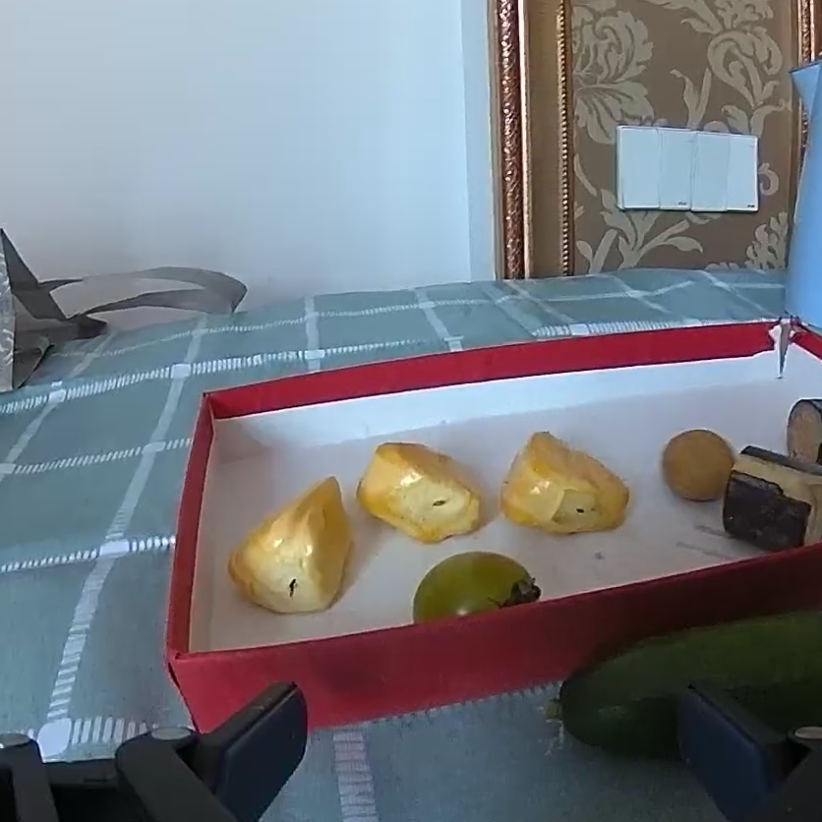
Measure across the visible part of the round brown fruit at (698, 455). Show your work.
Real span ≈ 2.9 cm
Edges: (685, 499), (707, 429)
Span in the image = √((707 - 685)² + (499 - 429)²) = 73 px
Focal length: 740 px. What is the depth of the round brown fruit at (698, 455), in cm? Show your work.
Distance = focal length × real span / span in the image = 740 × 2.9 / 73 = 29.4 cm
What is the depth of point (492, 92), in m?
0.629
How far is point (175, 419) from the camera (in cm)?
38.8
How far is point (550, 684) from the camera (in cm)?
20.7
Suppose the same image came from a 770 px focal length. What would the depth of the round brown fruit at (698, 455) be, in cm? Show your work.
Distance = focal length × real span / span in the image = 770 × 2.9 / 73 = 30.6 cm
